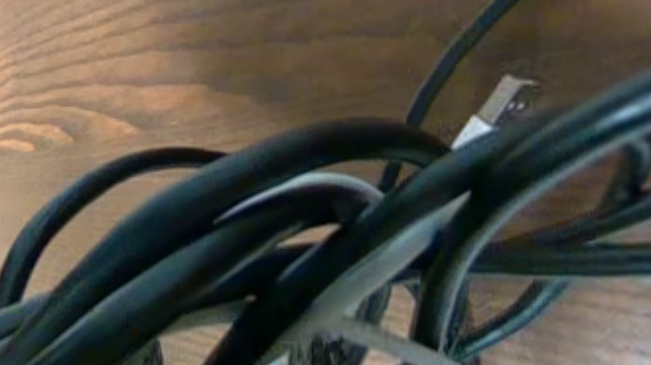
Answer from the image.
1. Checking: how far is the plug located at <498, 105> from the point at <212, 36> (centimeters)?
13 centimeters
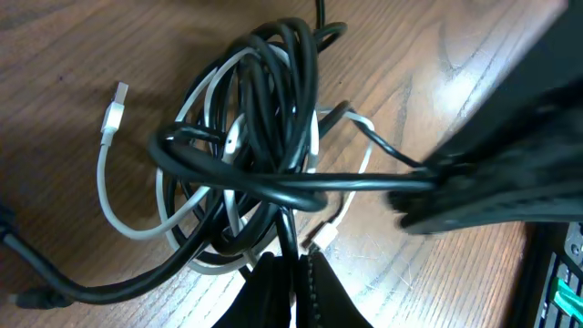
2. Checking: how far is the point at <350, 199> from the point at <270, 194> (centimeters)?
15 centimeters
